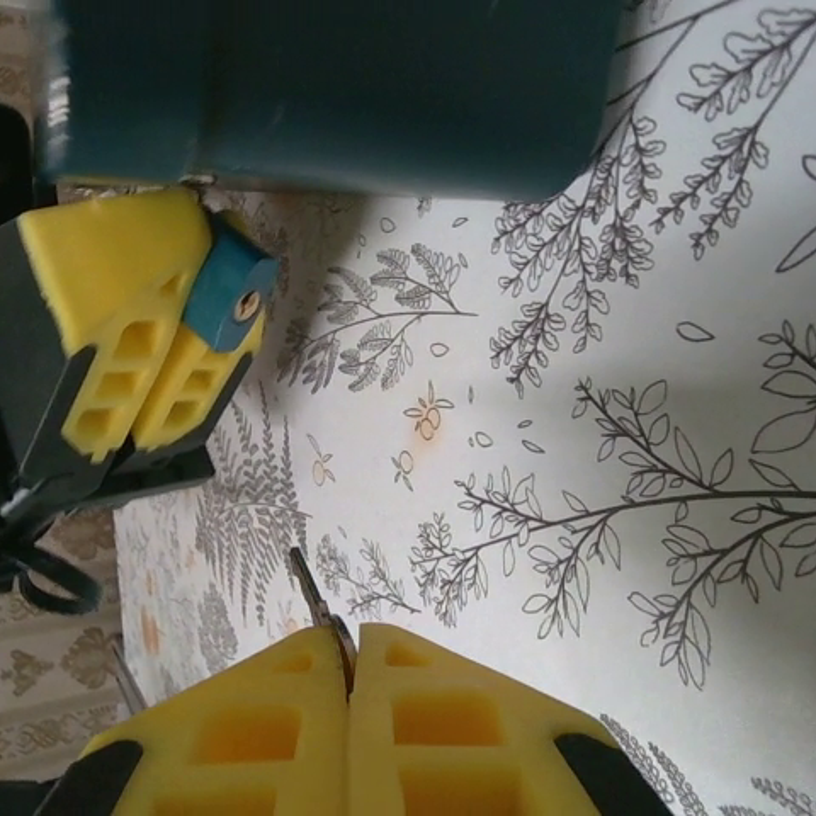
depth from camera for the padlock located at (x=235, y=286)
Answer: ~140 mm
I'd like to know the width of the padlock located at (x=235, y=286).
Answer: ~16 mm
